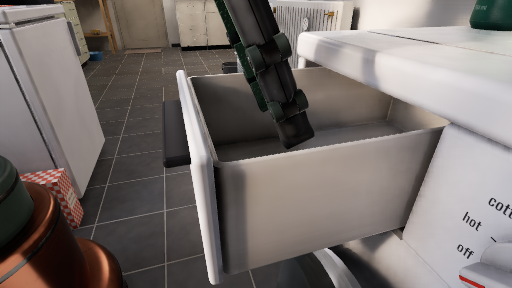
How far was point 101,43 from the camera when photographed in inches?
192.41

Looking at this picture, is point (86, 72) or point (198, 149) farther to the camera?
point (86, 72)

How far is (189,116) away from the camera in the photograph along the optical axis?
17.6 cm

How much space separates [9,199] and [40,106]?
0.66 m

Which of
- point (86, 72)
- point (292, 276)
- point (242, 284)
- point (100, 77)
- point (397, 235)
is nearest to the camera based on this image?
point (397, 235)

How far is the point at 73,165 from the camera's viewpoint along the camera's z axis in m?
1.22

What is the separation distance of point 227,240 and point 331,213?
0.07 m

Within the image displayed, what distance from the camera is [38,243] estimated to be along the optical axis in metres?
0.55

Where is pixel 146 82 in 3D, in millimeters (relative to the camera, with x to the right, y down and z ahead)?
(-1307, -734, 3121)

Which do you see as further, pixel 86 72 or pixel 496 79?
pixel 86 72

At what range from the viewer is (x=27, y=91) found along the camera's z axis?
99.5 centimetres

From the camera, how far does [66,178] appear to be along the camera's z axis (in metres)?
1.12

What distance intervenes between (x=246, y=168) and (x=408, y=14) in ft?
3.24

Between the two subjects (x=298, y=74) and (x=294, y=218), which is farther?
(x=298, y=74)

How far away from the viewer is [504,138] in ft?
0.44

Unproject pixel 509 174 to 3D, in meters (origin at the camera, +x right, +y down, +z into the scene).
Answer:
(0.132, 0.016, 0.136)

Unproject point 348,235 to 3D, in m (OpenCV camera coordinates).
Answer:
(0.073, 0.072, 0.205)

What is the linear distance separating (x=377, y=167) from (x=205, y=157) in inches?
4.61

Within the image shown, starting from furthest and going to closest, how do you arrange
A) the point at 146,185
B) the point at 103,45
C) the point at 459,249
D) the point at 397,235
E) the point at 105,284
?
the point at 103,45 > the point at 146,185 > the point at 105,284 > the point at 397,235 > the point at 459,249

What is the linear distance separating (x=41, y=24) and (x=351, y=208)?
146.7 cm

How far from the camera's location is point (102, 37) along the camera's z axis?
4.85m

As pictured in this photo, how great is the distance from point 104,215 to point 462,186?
1392 millimetres

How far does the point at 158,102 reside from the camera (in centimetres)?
253.4
